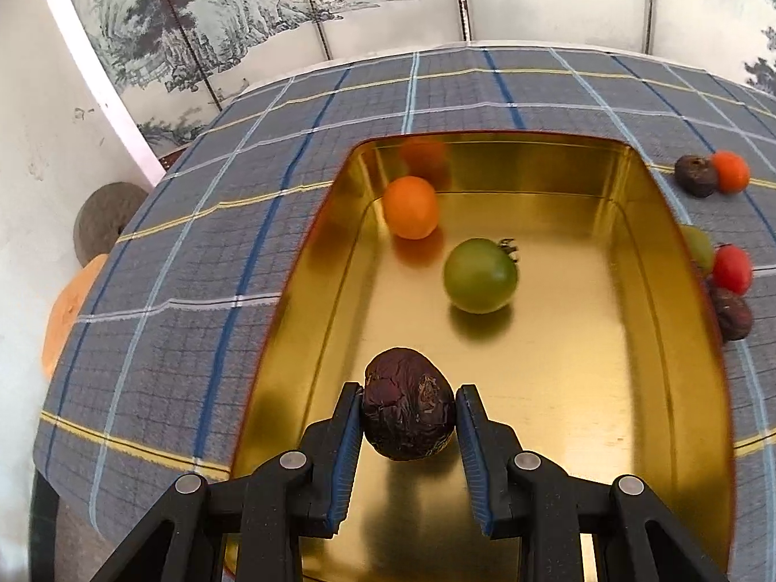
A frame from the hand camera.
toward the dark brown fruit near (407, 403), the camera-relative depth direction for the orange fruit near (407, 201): closer
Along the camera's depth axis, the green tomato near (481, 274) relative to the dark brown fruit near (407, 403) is farther.
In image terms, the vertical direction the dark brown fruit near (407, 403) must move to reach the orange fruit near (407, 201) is up.
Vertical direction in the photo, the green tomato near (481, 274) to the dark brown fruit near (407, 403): down.
